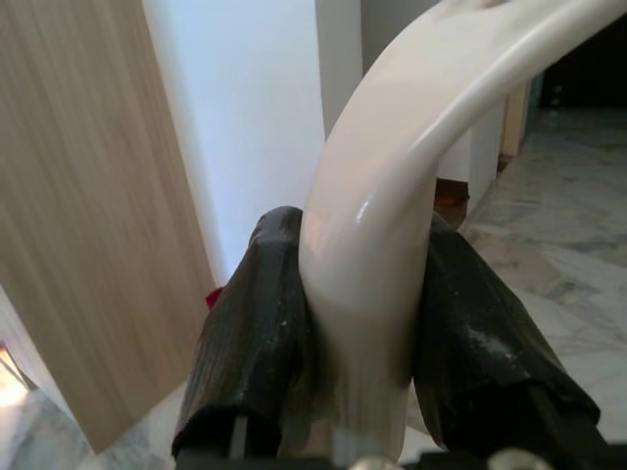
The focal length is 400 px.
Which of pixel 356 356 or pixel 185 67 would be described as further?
pixel 185 67

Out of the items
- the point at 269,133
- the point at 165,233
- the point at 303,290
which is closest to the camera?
the point at 303,290

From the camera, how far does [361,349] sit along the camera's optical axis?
6.4 centimetres

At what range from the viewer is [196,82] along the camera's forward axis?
0.830 metres

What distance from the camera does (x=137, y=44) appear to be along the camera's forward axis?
84.5 cm

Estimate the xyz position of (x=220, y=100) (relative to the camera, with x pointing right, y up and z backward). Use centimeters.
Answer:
(-19.1, 26.2, -80.7)

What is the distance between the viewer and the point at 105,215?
851 millimetres

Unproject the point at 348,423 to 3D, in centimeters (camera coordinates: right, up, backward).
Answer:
(0.6, -3.6, -7.3)

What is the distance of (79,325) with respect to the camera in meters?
0.845

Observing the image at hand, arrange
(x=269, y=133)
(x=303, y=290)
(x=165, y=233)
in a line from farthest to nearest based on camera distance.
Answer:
(x=165, y=233) → (x=269, y=133) → (x=303, y=290)

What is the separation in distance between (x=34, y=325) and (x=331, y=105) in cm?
72.5

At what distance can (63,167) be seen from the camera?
2.577ft

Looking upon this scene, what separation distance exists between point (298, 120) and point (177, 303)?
1.961 ft

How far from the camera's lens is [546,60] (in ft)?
0.213

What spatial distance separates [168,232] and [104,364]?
33.2 cm

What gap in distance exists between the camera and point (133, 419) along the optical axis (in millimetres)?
984

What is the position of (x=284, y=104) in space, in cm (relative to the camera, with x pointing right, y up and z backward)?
(-5.5, 22.8, -72.4)

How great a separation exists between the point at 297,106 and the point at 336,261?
2.275 feet

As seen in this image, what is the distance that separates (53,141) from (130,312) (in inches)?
16.10

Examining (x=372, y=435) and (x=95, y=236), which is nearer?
(x=372, y=435)

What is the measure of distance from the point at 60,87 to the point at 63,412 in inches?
32.91

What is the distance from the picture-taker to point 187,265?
40.91 inches
